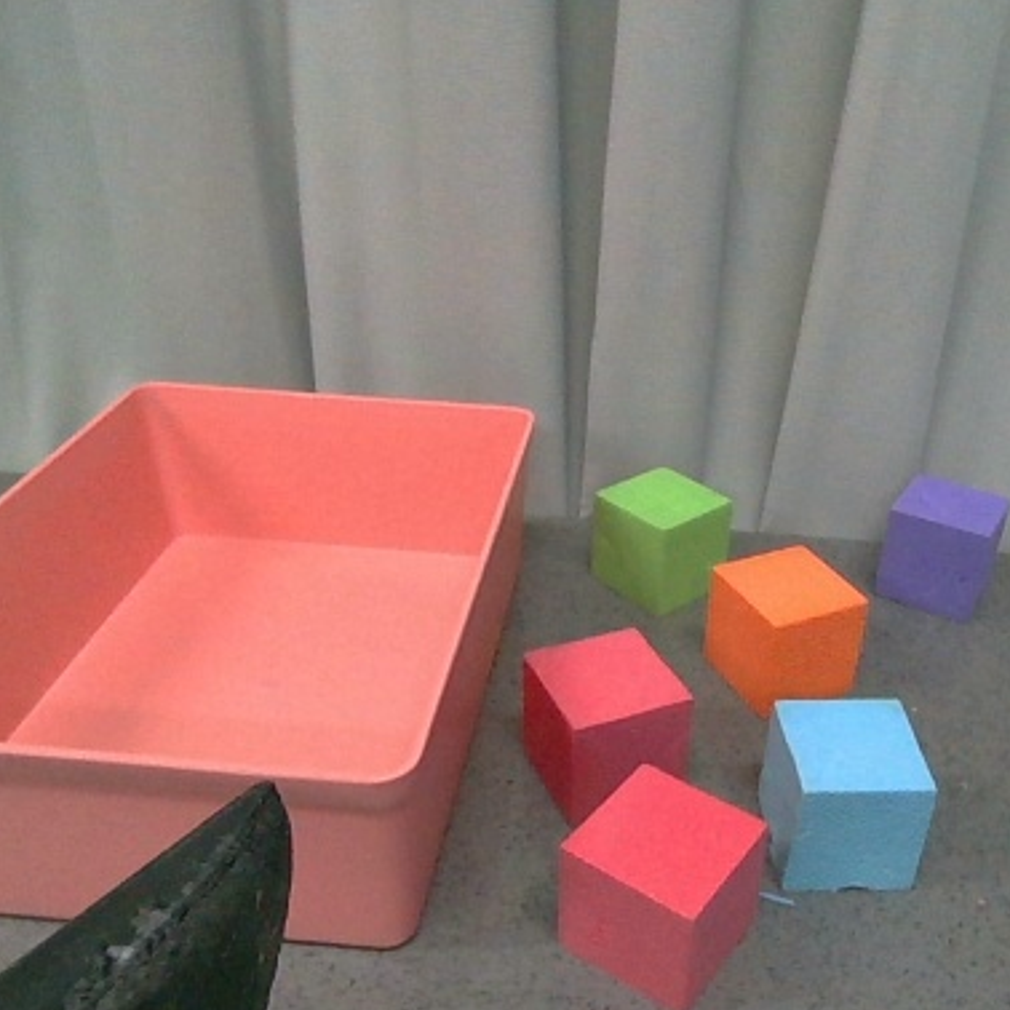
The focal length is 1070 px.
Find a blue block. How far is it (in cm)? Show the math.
Position in the image: (848, 781)
Opposite edges: (848, 701), (848, 885)
Size in pixels = 885 - 701 = 184 px
True size ≈ 8.0 cm
Distance = focal length × true size / size in pixels = 1070 × 8.0 / 184 = 46.5 cm
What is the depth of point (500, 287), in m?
0.664
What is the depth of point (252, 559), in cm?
66.5
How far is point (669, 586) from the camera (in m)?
0.635
